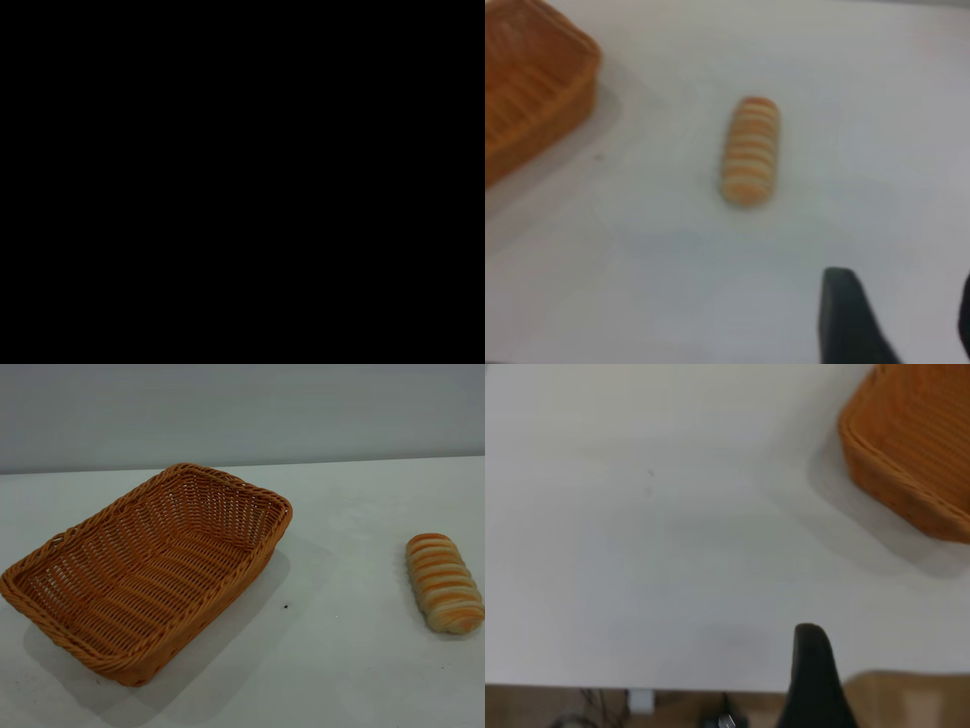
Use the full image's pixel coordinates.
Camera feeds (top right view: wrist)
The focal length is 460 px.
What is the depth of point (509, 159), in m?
0.490
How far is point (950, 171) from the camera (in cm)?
53.9
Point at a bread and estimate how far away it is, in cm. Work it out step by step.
Location: (749, 149)
Edge pixels: (723, 149), (777, 153)
Size in pixels = √((777 − 723)² + (153 − 149)²) = 54 px
Physical size ≈ 6.6 cm
Depth = focal length × physical size / size in pixels = 460 × 6.6 / 54 = 56.2 cm
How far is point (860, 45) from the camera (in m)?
0.660
